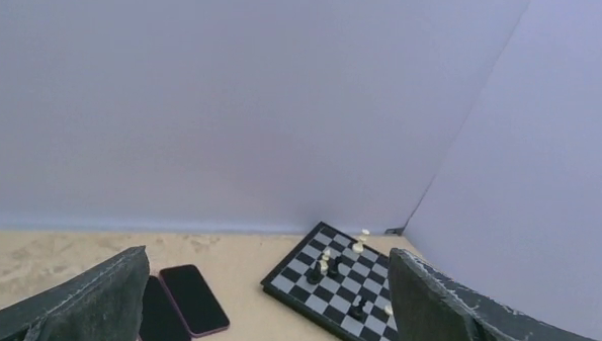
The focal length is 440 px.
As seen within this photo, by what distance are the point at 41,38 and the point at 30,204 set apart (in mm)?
287

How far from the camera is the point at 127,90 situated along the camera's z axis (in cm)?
69.8

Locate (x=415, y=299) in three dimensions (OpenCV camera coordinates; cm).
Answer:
(3.0, 3.4, 11.6)

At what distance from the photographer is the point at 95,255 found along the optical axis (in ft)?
2.353

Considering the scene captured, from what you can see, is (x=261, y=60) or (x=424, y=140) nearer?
(x=261, y=60)

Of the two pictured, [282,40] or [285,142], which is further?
[285,142]

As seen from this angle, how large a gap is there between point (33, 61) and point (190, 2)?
24.3cm

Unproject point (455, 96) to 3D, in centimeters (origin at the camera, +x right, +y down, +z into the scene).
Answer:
(36.0, -17.1, 102.6)

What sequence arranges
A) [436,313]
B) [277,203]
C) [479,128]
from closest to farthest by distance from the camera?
[436,313] < [277,203] < [479,128]

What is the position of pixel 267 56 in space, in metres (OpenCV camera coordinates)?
(-0.059, -0.200, 0.770)

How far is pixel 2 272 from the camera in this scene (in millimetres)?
619

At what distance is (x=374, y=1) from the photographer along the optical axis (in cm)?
80.4

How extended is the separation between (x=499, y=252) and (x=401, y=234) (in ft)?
0.980

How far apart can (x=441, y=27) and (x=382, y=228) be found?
526 millimetres

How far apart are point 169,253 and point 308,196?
34.0 centimetres

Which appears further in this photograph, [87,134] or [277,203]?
[277,203]

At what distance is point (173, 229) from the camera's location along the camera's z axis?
2.806ft

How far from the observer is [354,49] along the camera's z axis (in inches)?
32.97

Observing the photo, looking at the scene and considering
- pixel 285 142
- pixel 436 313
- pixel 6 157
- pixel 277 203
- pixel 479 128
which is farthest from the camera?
pixel 479 128

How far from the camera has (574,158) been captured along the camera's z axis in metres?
0.857

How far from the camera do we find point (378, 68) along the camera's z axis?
2.909ft

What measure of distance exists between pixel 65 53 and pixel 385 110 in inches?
24.52

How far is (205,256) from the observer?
813 mm
